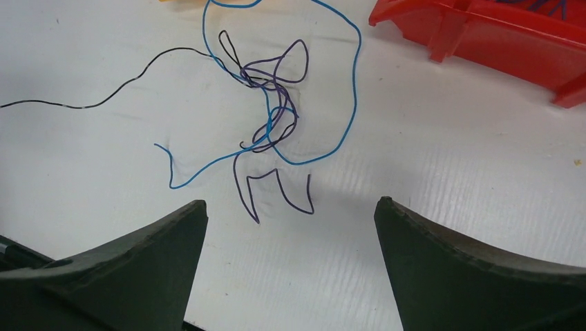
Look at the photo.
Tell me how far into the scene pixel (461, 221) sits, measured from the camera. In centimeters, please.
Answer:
22.7 cm
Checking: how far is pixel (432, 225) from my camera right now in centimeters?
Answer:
10.4 cm
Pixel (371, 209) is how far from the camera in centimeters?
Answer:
24.7 cm
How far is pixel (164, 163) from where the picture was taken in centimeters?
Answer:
30.6 cm
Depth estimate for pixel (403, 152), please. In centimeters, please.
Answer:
24.1 cm
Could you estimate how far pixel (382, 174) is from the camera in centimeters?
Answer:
24.5 cm
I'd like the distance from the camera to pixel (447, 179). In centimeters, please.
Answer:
23.1 cm
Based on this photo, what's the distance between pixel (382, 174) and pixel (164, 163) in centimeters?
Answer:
21.4 cm
